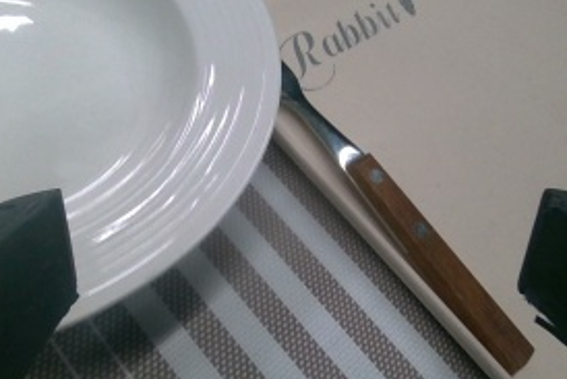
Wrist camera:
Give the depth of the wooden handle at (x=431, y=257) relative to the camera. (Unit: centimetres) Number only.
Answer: 16.9
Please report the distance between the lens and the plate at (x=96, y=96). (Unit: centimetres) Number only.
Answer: 17.9
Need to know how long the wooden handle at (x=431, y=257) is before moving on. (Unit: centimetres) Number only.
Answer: 9.6
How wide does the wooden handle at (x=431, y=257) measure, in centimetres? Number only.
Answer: 1.4
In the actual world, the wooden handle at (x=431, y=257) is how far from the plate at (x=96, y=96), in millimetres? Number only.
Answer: 146
